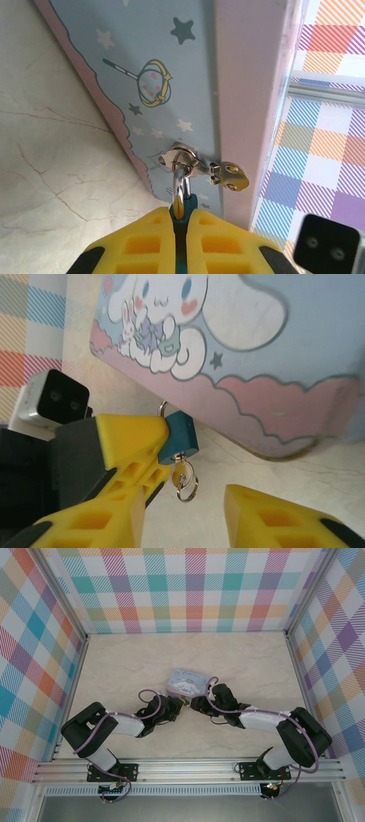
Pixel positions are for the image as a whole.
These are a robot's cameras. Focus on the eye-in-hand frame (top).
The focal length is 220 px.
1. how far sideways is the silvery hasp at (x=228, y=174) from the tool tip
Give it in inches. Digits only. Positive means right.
0.8
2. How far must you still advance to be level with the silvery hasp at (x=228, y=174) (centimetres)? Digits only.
1.1
